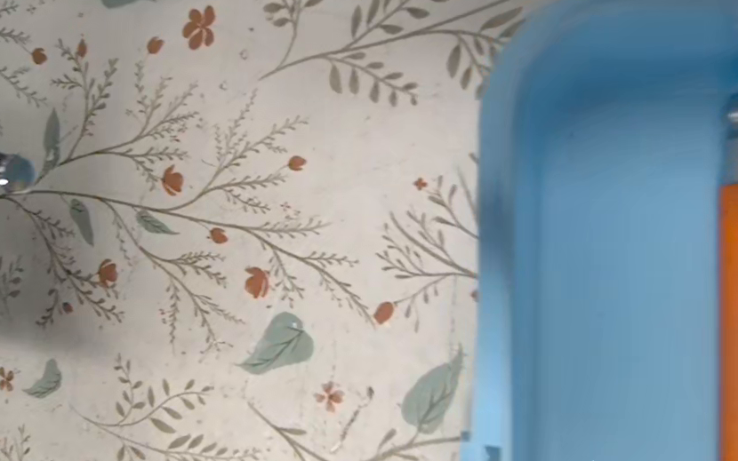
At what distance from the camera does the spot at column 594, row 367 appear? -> 196 mm
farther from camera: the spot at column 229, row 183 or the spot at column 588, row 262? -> the spot at column 229, row 183
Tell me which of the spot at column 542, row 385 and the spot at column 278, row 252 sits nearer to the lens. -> the spot at column 542, row 385
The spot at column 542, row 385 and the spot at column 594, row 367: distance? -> 16 mm
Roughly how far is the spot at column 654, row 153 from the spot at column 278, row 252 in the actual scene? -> 128 mm
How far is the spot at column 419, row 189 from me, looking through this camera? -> 214 mm
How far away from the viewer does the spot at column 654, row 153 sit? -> 190 mm
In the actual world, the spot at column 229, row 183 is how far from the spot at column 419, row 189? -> 77 mm
